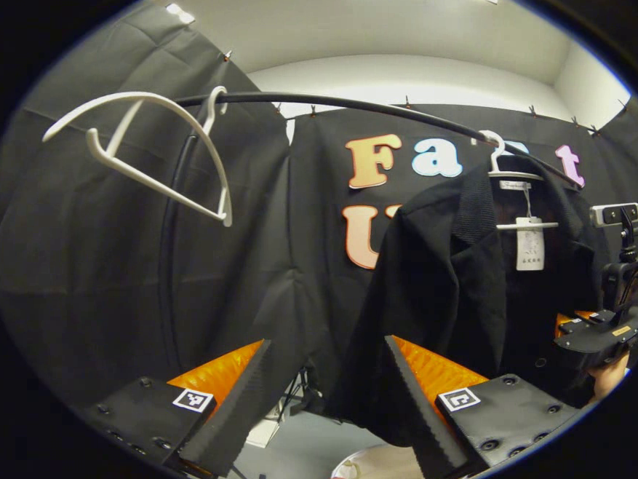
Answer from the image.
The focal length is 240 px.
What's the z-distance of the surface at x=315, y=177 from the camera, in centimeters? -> 117.7 cm
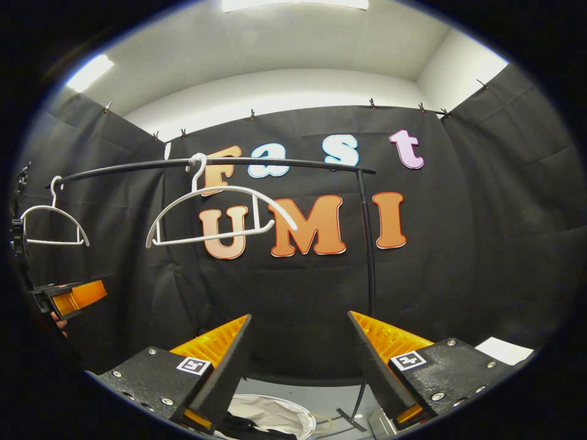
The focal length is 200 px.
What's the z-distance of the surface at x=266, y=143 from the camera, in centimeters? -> 107.9 cm
